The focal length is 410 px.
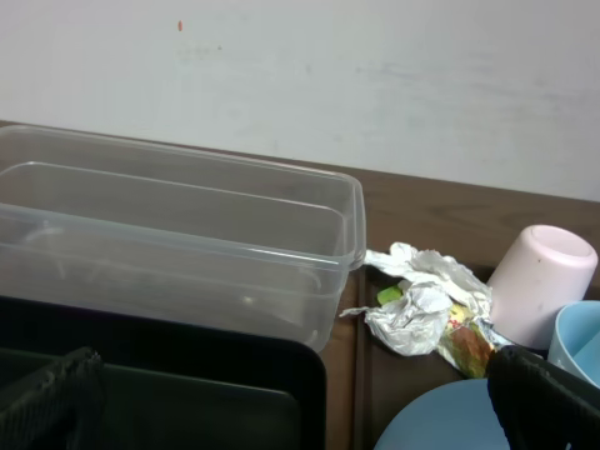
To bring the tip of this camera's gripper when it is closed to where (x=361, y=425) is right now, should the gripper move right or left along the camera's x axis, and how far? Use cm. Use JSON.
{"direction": "right", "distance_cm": 4.2}

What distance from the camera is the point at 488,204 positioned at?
563mm

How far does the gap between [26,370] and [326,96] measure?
18.03 inches

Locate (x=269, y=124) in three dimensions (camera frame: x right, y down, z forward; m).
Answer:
(-0.044, -0.145, 0.584)

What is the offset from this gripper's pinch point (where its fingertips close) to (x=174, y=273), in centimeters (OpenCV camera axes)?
(-8.2, -0.2, 17.5)

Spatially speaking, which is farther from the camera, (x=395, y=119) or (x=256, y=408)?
(x=395, y=119)

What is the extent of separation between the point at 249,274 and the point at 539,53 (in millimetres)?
496

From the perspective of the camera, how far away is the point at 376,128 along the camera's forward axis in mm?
580

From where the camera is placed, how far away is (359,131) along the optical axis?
0.584m

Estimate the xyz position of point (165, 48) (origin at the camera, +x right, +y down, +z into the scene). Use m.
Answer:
(-0.180, -0.236, 0.538)

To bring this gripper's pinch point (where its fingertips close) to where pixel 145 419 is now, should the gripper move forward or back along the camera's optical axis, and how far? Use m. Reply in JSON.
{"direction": "forward", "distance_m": 0.149}

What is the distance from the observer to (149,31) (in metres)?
0.529

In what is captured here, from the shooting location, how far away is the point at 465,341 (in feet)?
1.001

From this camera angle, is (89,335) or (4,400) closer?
(4,400)

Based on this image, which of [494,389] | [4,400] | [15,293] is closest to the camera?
[4,400]

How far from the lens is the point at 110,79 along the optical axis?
56.2cm

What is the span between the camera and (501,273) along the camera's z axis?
336mm

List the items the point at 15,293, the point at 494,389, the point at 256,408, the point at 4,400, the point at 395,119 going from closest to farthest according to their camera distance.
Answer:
the point at 4,400
the point at 494,389
the point at 256,408
the point at 15,293
the point at 395,119

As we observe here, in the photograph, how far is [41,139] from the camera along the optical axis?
0.358 metres

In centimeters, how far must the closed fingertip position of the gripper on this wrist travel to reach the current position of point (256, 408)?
18.7

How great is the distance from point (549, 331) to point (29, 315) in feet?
1.273

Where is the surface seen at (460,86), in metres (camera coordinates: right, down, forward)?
(0.216, -0.186, 0.546)

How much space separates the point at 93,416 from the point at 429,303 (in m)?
0.259

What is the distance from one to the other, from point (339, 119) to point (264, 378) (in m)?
0.405

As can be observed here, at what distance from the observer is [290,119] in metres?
0.579

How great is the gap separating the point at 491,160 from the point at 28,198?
58.4 cm

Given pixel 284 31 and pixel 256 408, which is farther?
pixel 284 31
